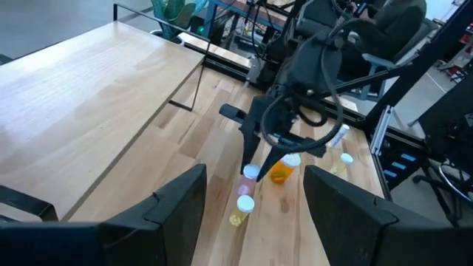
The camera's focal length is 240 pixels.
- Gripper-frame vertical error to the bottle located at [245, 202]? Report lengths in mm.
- 170 mm down
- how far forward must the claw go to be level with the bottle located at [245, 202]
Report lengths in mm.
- 217 mm
